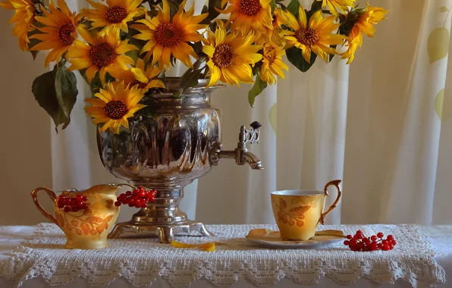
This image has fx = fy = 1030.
If I'm looking through this camera, how far away is the silver samovar near (170, 156)?
A) 1.56 metres B) 2.37 metres
A)

Depth order question: does the ceramic teacup near (301, 211) come after the surface at (450, 104) going away from the camera?
A) No B) Yes
A)

How far into the scene is the viburnum berry bunch near (370, 242), counting from the camera?
A) 1.47 metres B) 0.71 metres
A)

what is the distance from camera to the surface at (265, 175) minus the distance to the ceramic saucer near (280, 244)
A) 1.01 metres B) 2.11 metres C) 0.23 metres D) 0.49 metres
D)

Is the surface at (343, 10) or the surface at (431, 54) the nearer one?
A) the surface at (431, 54) B) the surface at (343, 10)
B)

What depth does the camera see the samovar base near (158, 230) at?
A) 0.43 metres B) 0.83 metres C) 3.03 metres D) 1.58 metres
D)

